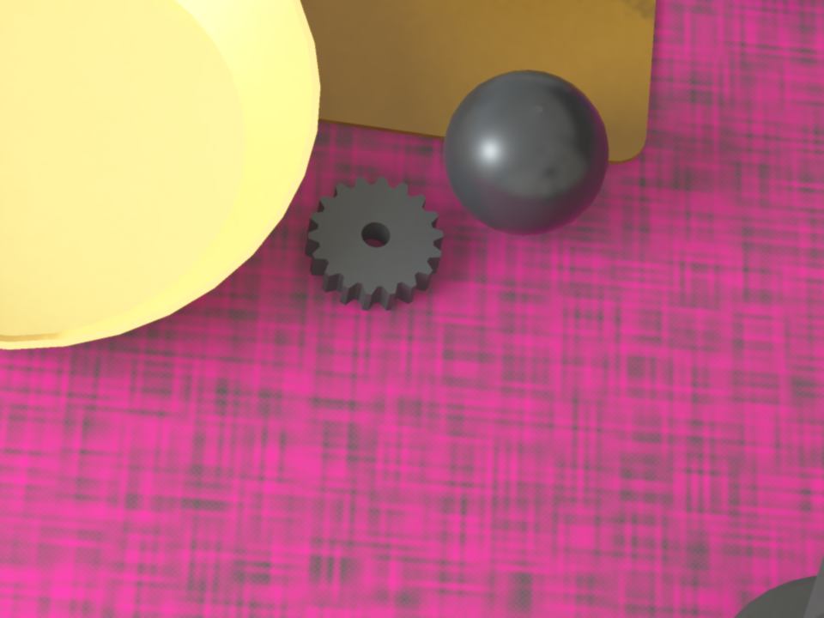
<question>Give the 3D distance separating the ball at [526, 153] and the gear at [365, 262].</question>
<answer>0.081 m</answer>
<question>Tell me the distance from the camera to the spot at [536, 73].</question>
<answer>1.184 m</answer>
<question>Let me know the depth of the spot at [134, 349].</question>
<answer>1.174 m</answer>
<question>Give me the range from the camera to the gear at [365, 262].</question>
<answer>1.188 m</answer>
<question>Estimate depth: the ball at [526, 153].</question>
<answer>1.162 m</answer>
<question>Estimate the distance that separates the spot at [571, 455] and the spot at [645, 98].</question>
<answer>0.171 m</answer>
